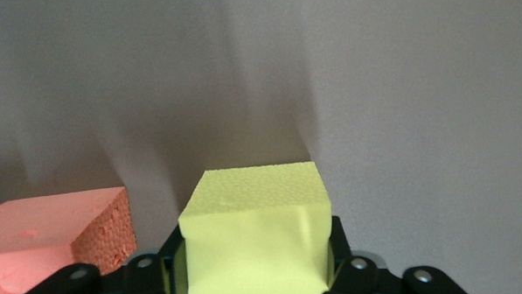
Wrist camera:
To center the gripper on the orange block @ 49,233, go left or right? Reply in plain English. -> For alignment with the orange block @ 49,233, the direction of travel is left.
